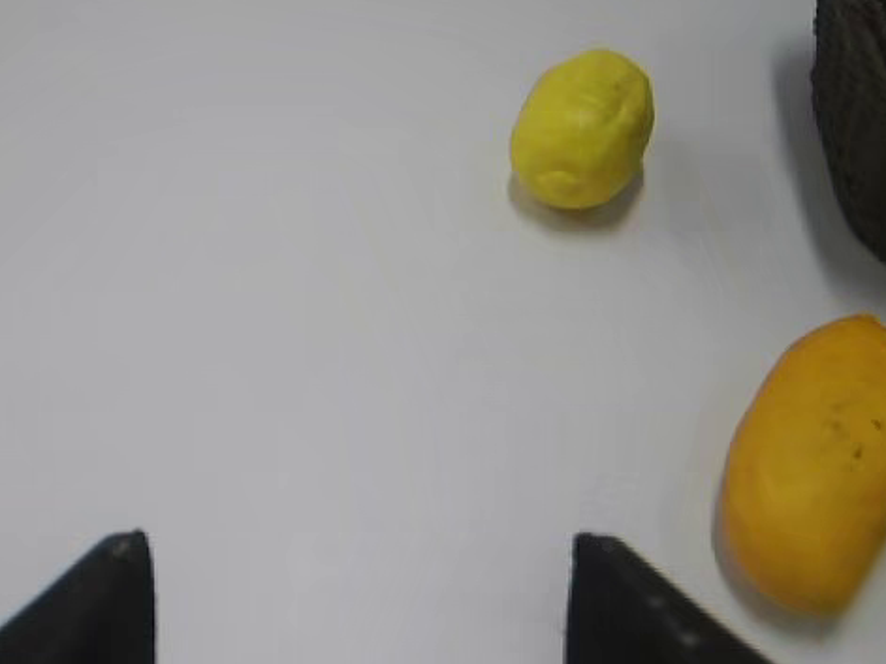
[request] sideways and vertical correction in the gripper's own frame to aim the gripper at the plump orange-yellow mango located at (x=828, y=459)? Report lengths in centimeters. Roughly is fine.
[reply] The gripper should go 17 centimeters to the right and 8 centimeters down.
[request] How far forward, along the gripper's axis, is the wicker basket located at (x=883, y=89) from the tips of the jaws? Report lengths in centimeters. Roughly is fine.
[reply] 30 centimeters or so.
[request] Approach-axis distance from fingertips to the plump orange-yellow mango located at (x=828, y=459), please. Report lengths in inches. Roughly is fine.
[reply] 8 inches forward.
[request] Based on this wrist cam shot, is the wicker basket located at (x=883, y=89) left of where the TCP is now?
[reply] No
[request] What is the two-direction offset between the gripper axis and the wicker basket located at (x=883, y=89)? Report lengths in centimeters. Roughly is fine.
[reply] The alignment correction needed for the wicker basket located at (x=883, y=89) in gripper coordinates is 22 centimeters to the right and 4 centimeters up.
